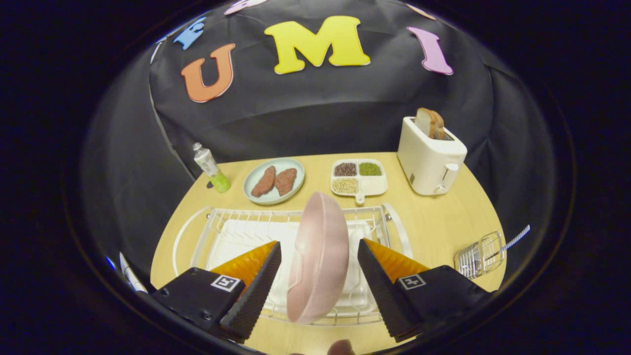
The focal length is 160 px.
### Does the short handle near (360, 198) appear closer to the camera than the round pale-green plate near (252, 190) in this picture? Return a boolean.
true

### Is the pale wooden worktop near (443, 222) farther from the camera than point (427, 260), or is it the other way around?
pale wooden worktop near (443, 222)

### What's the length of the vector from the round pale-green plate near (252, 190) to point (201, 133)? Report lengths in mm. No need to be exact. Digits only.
480

